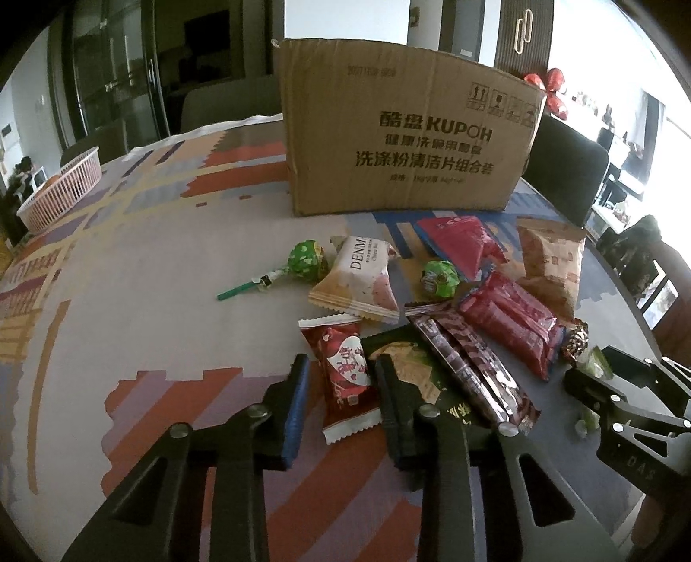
[INFO] farther object (point (312,158) | point (420,193)): point (420,193)
[INFO] point (147,390) range from camera (mm): 119
[INFO] point (306,372) distance from lens (mm): 105
[INFO] point (297,87) depth (mm): 133
[INFO] camera range to point (487,131) (mm): 169
